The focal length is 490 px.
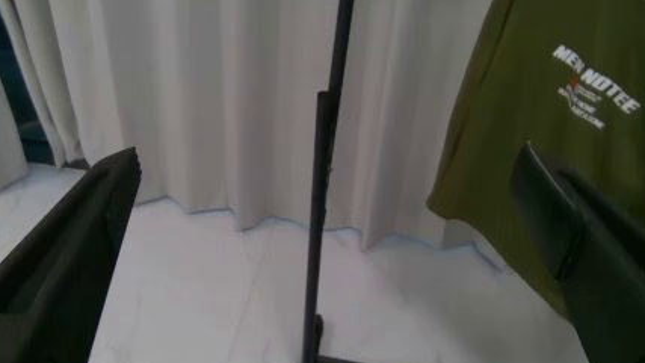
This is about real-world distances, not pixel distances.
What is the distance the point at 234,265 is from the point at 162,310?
258 millimetres

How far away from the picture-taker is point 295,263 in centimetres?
150.8

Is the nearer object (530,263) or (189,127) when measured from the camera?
(530,263)

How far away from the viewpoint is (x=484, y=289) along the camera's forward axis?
1489 millimetres

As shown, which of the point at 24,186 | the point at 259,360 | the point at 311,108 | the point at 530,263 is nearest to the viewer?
the point at 530,263

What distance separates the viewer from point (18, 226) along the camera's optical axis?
1519mm

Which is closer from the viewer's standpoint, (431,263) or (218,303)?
(218,303)

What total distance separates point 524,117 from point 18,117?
1.638m

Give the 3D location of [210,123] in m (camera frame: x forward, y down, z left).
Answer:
(1.510, -0.181, 0.349)

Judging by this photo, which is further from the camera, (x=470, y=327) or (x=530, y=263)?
(x=470, y=327)

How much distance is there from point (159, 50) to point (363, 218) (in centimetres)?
81.1

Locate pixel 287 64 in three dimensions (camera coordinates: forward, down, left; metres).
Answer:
(1.415, -0.339, 0.102)

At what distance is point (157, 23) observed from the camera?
1367 millimetres

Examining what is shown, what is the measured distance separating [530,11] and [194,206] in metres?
1.206

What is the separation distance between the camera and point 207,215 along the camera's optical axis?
5.434ft

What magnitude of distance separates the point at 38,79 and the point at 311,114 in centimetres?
90.2

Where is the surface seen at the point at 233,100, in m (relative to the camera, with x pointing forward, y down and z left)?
(1.429, -0.238, 0.263)

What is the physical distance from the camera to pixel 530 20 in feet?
2.523

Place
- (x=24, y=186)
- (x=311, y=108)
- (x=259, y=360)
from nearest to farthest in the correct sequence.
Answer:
(x=259, y=360) → (x=311, y=108) → (x=24, y=186)

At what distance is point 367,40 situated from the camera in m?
1.326

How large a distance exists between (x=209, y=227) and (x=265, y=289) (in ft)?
1.068

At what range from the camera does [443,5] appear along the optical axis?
4.101 feet

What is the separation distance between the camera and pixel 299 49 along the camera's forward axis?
1.375 meters
